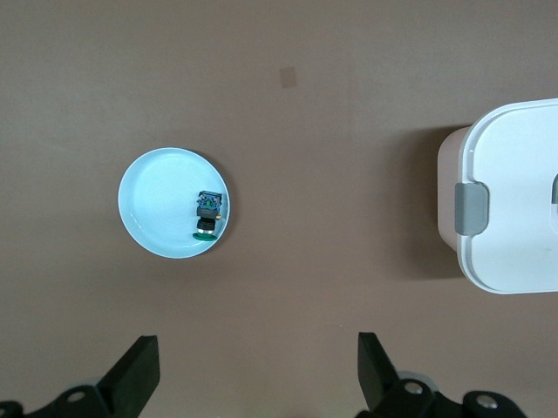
Judging by the image, how wide do you think the light blue plate seen at (153, 214) is?
It measures about 187 mm.
depth of the box seen at (505, 209)
I'd say 402 mm.
Estimate depth: the green-capped switch seen at (207, 214).
Somewhere near 540 mm.
